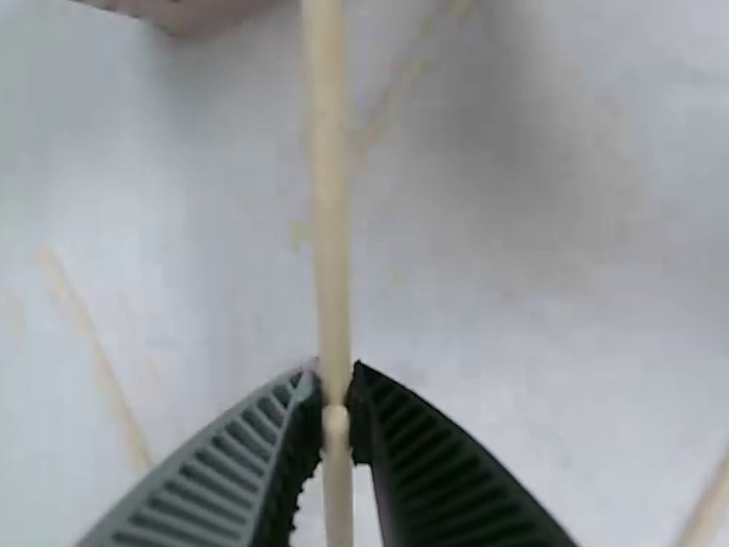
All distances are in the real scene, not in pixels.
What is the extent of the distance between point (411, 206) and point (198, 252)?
9.2 cm

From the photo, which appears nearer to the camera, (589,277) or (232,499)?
(232,499)

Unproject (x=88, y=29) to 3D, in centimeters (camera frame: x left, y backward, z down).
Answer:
(11.0, -25.4, -9.7)

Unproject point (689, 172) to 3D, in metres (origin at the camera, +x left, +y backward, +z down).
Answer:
(-0.103, -0.206, -0.032)

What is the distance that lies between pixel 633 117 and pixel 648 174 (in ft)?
0.06

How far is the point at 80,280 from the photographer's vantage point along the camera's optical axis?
0.926 ft

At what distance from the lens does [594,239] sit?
8.51 inches

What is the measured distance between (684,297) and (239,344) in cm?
16.4

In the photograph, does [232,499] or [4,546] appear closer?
[232,499]

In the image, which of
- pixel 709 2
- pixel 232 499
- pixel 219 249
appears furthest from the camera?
pixel 219 249

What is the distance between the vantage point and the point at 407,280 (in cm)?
23.5

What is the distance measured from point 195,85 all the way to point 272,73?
1.28 inches

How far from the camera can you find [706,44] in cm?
19.7

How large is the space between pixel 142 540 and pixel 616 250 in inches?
6.93

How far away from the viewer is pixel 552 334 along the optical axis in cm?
22.6

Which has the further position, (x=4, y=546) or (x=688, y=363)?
(x=4, y=546)

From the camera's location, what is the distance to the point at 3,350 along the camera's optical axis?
1.003ft

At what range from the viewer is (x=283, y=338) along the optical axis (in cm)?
25.6

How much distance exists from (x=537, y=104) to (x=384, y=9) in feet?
0.20

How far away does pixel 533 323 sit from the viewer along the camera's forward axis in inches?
8.93

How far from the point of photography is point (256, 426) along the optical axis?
0.11 m

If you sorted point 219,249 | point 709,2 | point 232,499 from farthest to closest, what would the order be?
point 219,249 → point 709,2 → point 232,499

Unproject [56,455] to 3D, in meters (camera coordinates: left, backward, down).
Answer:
(0.146, -0.306, 0.086)
